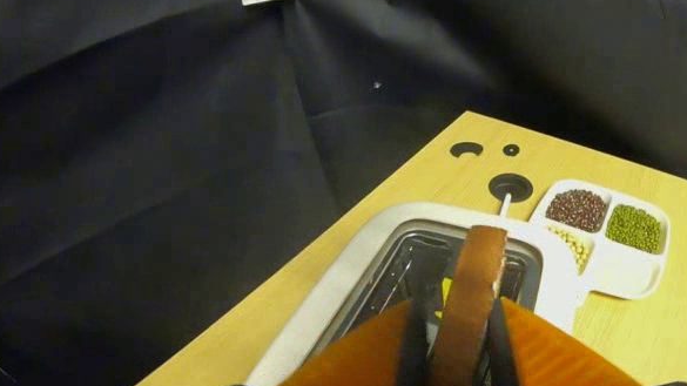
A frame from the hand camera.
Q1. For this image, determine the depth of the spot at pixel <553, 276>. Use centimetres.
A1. Estimated at 15.8 cm.

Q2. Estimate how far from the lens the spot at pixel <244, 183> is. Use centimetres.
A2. About 73.8 cm from the camera.

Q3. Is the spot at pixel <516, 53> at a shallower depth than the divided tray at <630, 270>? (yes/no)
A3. no

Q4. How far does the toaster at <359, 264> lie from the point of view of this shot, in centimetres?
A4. I'd say 19.3 cm.

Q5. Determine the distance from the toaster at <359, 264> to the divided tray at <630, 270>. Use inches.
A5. I get 11.0 in.

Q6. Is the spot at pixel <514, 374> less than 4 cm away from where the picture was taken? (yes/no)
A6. no

